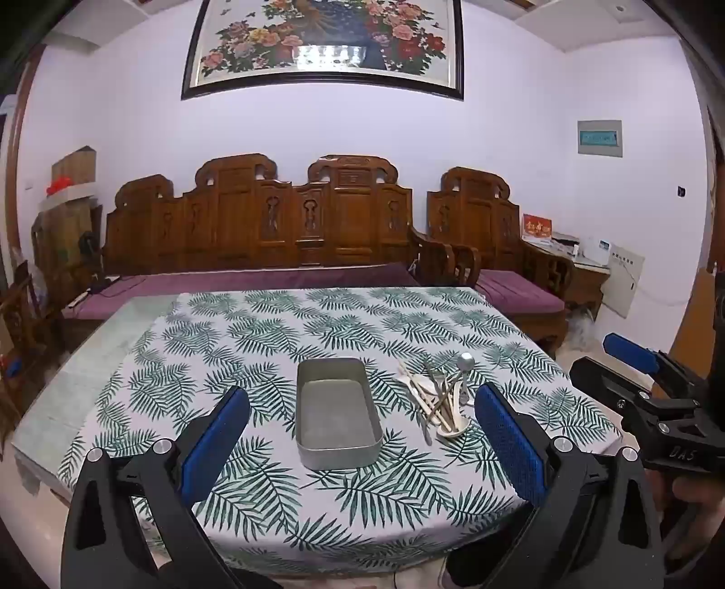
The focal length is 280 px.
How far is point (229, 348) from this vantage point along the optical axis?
2.007ft

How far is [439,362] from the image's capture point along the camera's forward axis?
61.0 centimetres

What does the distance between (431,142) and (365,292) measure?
1.184 m

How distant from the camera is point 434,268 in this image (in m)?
1.231

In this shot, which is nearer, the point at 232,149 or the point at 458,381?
the point at 458,381

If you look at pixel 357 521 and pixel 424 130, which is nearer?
pixel 357 521

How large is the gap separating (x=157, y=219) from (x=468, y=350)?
184.3 centimetres

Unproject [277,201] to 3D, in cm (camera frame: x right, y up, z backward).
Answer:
(-48.7, 61.3, -147.1)

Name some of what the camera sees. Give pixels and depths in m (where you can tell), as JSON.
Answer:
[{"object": "empty rectangular metal tin", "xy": [338, 412], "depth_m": 0.462}, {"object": "leaf-print tablecloth", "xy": [317, 326], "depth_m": 0.733}, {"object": "bare glass strip", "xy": [91, 363]}]

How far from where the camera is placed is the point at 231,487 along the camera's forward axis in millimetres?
304

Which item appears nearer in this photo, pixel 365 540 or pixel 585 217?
pixel 365 540

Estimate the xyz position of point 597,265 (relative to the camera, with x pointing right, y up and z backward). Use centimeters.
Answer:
(161.6, 29.6, -138.7)

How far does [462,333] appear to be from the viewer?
0.735 m

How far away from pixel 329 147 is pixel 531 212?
58.69 inches

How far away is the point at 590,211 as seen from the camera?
147.5 centimetres

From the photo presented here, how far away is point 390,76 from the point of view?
1.263m

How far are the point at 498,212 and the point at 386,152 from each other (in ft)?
2.751

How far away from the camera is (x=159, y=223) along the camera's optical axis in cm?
136.8
